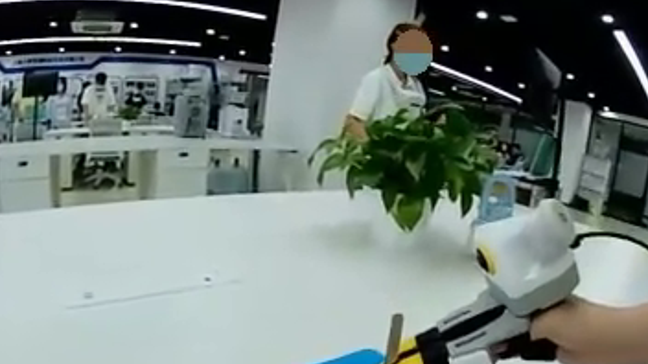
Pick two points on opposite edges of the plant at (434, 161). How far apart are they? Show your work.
Real size ~ 33.8 cm
Edge pixels: (348, 187), (493, 145)
Size in the image = sqrt((493 - 348)**2 + (187 - 145)**2) = 151 px
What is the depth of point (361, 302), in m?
0.600
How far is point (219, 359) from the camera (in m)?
0.412
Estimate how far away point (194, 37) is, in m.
4.879
